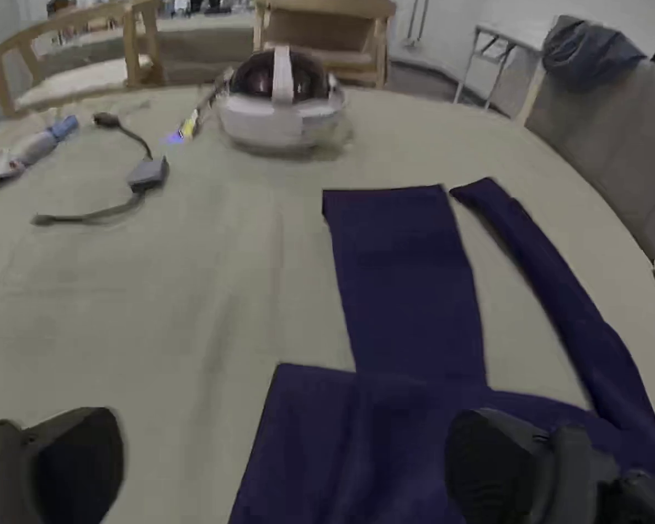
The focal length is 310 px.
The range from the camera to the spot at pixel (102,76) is 0.72 metres.
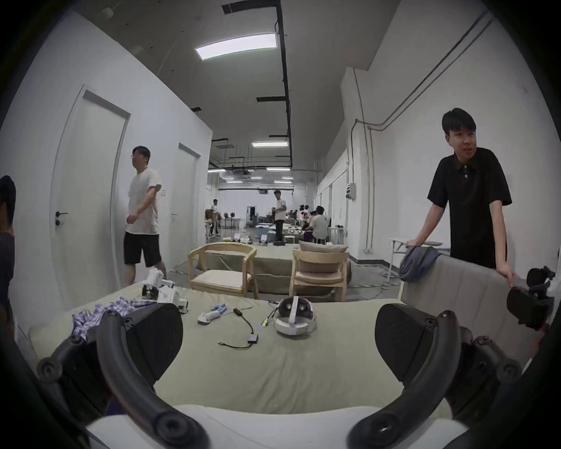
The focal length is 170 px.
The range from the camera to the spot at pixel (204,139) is 3.36 metres.
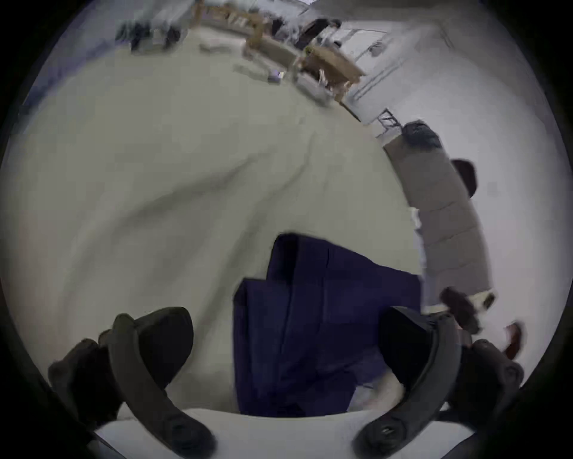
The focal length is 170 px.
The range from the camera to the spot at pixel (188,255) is 0.14 metres.
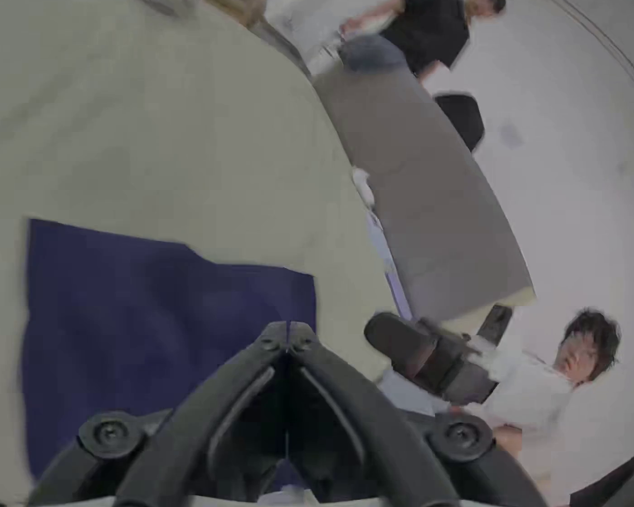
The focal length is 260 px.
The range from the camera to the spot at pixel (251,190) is 0.38 metres.
